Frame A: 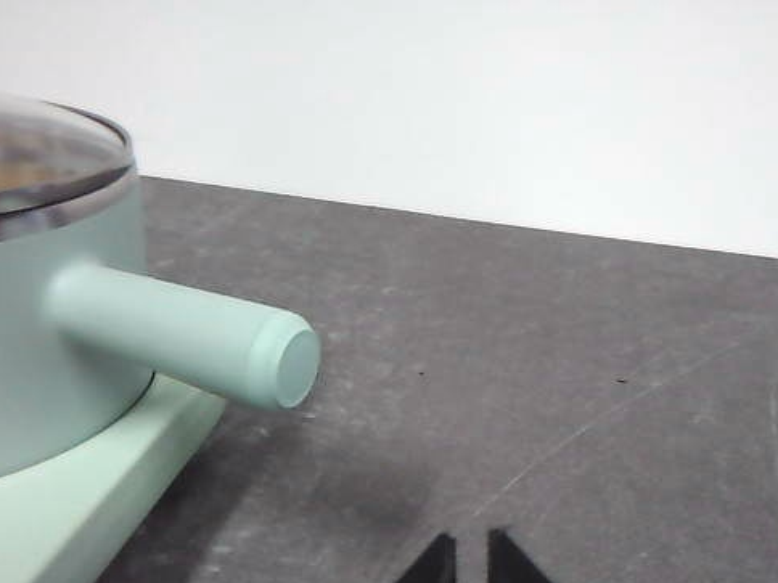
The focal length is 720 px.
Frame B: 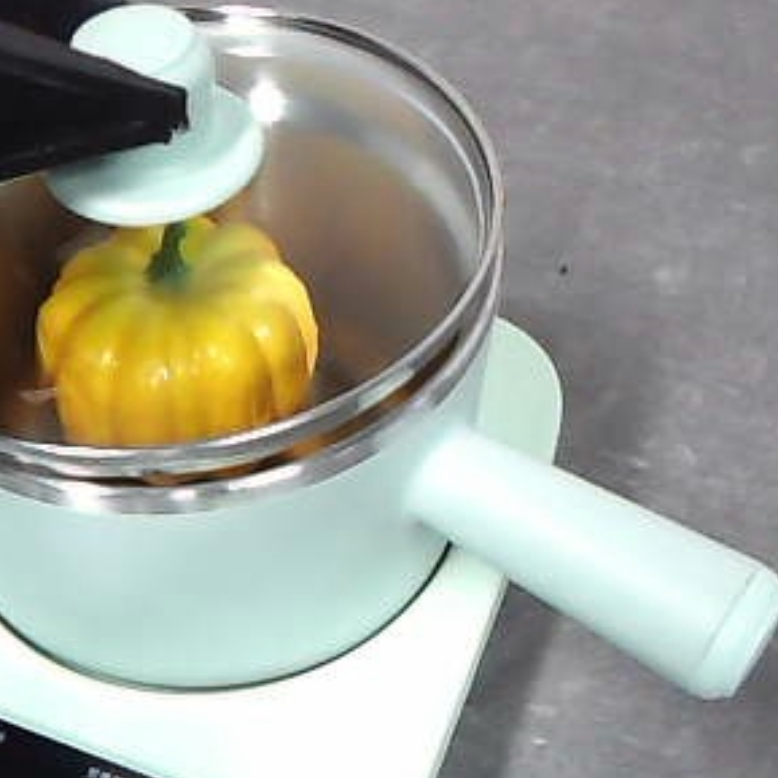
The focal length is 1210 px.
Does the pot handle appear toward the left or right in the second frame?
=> right
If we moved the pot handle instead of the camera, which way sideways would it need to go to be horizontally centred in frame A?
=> right
